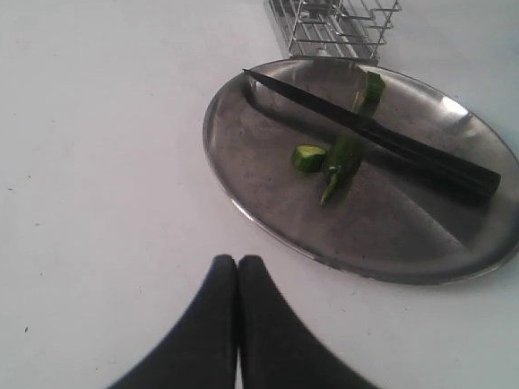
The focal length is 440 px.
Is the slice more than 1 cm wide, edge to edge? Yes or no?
yes
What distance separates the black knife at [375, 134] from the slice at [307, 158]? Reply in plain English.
Best guess: 5.9 cm.
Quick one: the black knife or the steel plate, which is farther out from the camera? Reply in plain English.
I think the black knife.
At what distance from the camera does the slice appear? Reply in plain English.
Its depth is about 34.2 cm.
